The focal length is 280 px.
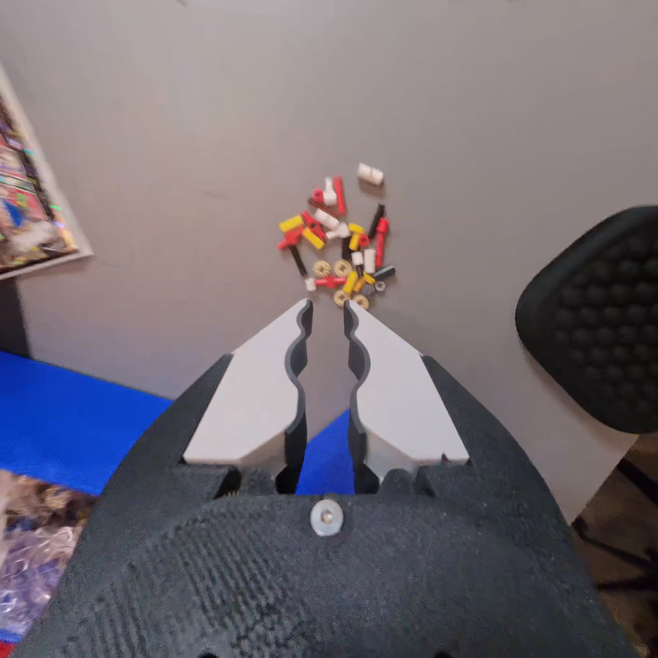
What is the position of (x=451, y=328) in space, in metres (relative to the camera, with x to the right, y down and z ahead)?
(0.100, 0.000, 0.227)

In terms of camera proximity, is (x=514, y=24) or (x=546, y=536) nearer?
(x=546, y=536)

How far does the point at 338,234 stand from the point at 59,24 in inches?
8.29

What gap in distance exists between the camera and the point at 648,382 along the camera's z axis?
21.4cm

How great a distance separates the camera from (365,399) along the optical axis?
0.08 m

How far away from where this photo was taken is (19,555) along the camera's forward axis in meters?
0.24

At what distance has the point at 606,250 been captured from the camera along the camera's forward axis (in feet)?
0.60

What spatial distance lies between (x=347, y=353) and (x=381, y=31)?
0.695 ft

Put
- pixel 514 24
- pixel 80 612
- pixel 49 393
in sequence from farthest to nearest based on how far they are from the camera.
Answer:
pixel 49 393, pixel 514 24, pixel 80 612

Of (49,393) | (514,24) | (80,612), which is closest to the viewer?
(80,612)

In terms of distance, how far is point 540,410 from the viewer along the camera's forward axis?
24.9cm

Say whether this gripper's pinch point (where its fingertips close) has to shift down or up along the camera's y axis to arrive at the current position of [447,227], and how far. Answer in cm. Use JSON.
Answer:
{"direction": "up", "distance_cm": 5.9}

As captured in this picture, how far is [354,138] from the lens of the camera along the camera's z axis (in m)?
0.18

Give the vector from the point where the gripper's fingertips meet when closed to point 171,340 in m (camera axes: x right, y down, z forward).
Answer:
(-0.137, 0.024, 0.089)

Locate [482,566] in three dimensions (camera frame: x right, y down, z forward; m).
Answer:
(0.025, 0.038, 0.045)

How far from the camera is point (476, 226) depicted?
0.20m

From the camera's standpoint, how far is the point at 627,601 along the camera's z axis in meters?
1.42

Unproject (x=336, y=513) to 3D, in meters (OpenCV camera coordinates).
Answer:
(0.001, 0.035, 0.052)

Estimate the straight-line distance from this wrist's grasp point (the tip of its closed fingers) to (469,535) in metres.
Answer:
0.12

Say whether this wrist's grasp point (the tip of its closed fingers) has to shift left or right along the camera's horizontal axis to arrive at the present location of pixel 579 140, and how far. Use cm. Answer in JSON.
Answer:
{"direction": "right", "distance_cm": 16.1}

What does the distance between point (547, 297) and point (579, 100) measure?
0.399 ft

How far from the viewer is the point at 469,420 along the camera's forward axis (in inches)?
2.89

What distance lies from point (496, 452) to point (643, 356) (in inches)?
9.49

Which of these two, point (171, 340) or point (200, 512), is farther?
point (171, 340)

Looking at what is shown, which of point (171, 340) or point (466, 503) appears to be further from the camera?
point (171, 340)

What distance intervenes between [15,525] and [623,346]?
1.652ft

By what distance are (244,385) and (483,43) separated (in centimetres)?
23.4
